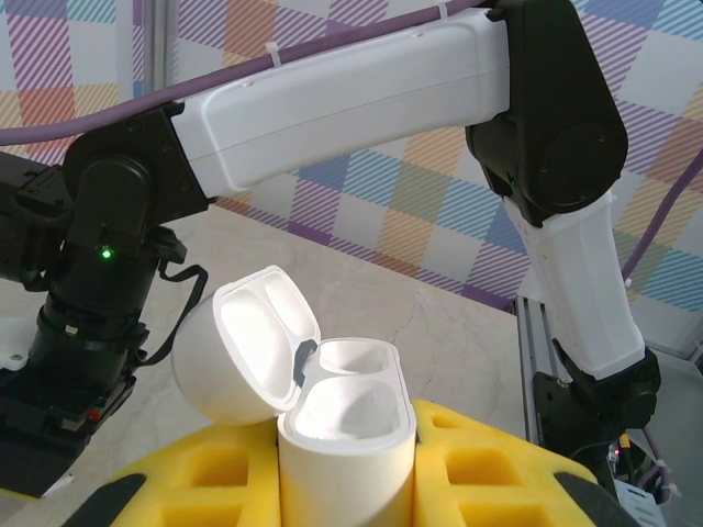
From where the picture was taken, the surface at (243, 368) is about 6.3 centimeters away.
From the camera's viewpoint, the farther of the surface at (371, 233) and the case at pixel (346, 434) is the surface at (371, 233).
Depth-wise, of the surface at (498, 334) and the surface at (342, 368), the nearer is the surface at (342, 368).
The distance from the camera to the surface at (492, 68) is 22.6 centimeters.
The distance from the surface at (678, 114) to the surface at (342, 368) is 71.4 centimeters.
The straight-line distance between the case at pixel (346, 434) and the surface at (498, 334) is 62.0 centimeters.
